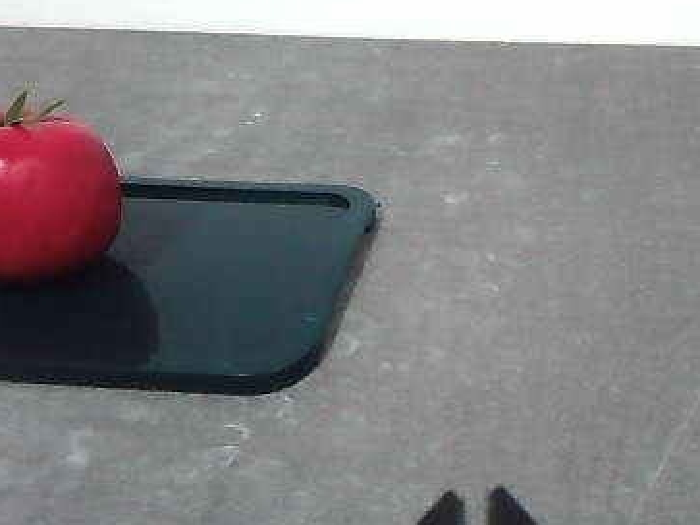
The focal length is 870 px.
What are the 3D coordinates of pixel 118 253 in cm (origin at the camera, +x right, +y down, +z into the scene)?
(-10.7, -0.4, 42.6)

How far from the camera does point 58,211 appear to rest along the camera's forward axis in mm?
373

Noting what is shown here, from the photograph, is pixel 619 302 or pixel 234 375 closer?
pixel 234 375

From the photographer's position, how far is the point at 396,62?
655mm

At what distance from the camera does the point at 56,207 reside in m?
0.37

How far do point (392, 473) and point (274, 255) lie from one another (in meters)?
0.15

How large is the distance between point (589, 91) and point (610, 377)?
31.7 centimetres

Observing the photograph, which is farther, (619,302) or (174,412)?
(619,302)

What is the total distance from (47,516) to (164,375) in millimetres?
67

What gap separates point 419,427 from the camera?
30.9cm

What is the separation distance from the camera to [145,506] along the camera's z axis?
28.8cm

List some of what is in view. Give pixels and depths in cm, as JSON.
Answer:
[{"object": "tray", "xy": [205, 292], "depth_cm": 39.0}, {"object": "tomato", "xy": [14, 193], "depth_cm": 36.5}]

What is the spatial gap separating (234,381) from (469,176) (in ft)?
0.69

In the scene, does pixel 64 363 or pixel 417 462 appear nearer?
pixel 417 462

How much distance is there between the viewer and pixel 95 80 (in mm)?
648

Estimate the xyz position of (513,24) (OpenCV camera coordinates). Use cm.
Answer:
(12.8, -18.6, 67.9)

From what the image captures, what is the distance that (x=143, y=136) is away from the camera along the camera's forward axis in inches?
21.96

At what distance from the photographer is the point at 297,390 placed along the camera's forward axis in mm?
334
